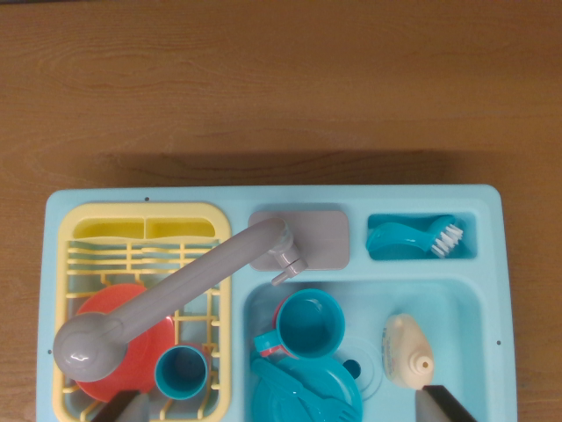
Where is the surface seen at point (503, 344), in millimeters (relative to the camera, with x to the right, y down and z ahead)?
(182, 106, 449)

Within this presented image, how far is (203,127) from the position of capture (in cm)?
56.2

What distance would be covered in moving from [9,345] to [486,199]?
47.3 cm

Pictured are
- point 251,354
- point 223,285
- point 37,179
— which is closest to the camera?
point 223,285

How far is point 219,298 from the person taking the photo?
1.597 ft

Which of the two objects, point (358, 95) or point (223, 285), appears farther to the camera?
point (358, 95)

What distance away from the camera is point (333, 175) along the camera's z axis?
561mm

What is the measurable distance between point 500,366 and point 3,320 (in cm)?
46.8

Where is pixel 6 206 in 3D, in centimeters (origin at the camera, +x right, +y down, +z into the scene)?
(-28.5, -1.1, 55.4)

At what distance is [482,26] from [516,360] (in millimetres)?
352

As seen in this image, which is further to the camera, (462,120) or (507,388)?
(462,120)

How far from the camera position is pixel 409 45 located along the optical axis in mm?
578

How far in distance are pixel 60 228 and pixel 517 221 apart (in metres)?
0.44

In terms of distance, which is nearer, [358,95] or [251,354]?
[251,354]

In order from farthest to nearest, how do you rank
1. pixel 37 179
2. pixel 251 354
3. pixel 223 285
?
pixel 37 179
pixel 251 354
pixel 223 285

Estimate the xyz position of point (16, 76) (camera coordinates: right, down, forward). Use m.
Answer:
(-0.283, -0.148, 0.572)

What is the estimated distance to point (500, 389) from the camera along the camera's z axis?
44.5cm

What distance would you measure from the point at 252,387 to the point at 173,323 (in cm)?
9.3

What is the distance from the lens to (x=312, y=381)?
49.2 cm

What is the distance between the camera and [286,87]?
569 mm

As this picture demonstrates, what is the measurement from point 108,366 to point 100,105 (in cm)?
38.0

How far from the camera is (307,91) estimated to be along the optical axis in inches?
22.42

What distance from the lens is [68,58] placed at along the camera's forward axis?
0.57 metres
